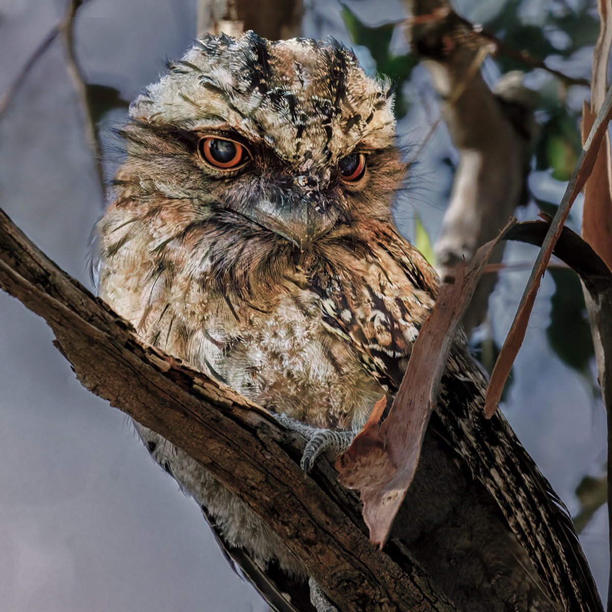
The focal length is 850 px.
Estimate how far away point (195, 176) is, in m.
0.387
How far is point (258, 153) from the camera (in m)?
0.380
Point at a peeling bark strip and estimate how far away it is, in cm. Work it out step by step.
Pixel: (409, 407)
Endpoints: (370, 539), (514, 219)
Size in the image = √((514 - 370)² + (539 - 219)²) = 351 px
Physical size ≈ 12.5 cm
Depth = focal length × physical size / size in the image = 850 × 12.5 / 351 = 30.3 cm
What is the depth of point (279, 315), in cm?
38.2
